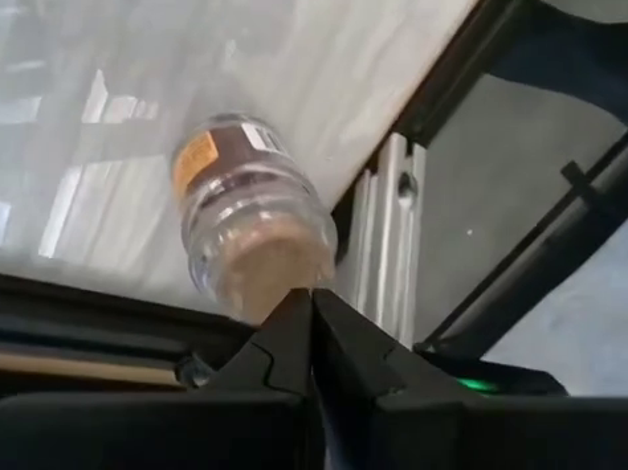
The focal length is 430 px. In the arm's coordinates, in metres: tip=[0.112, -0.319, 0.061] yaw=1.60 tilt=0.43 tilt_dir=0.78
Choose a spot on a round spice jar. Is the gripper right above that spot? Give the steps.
Round spice jar: pixel (244, 211)
Where the gripper would land: (245, 176)
Offset right in the image ≈ -0.012 m
Offset up in the image ≈ 0.021 m (as if seen from straight overhead; perspective puts the point's pixel below the landing spot)
Image right, in the arm's axes = (cos(yaw), sin(yaw)) = (cos(1.60), sin(1.60)) = (-0.029, 1.000)
Image up, in the arm's axes = (-sin(yaw), cos(yaw)) = (-1.000, -0.029)
Move = offset right · image right + offset up · image up = -0.012 · (-0.029, 1.000) + 0.021 · (-1.000, -0.029) = (-0.021, -0.013) m
Target = tip + move = (0.112, -0.319) + (-0.021, -0.013) = (0.091, -0.332) m
Length of the move = √((-0.021)² + (-0.013)²) = 0.025 m
Lined up (within 0.02 m)? 0.025 ≥ 0.02, so no
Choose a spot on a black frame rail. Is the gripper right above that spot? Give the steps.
Black frame rail: pixel (460, 70)
Where the gripper would land: (245, 176)
Offset right in the image ≈ 0.082 m
Offset up in the image ≈ 0.034 m
Image right, in the arm's axes = (cos(yaw), sin(yaw)) = (cos(1.60), sin(1.60)) = (-0.029, 1.000)
Image up, in the arm's axes = (-sin(yaw), cos(yaw)) = (-1.000, -0.029)
Move = offset right · image right + offset up · image up = 0.082 · (-0.029, 1.000) + 0.034 · (-1.000, -0.029) = (-0.036, 0.081) m
Target = tip + move = (0.112, -0.319) + (-0.036, 0.081) = (0.076, -0.238) m
Length of the move = √((-0.036)² + 0.081²) = 0.089 m
Lined up (within 0.02 m)? 0.089 ≥ 0.02, so no
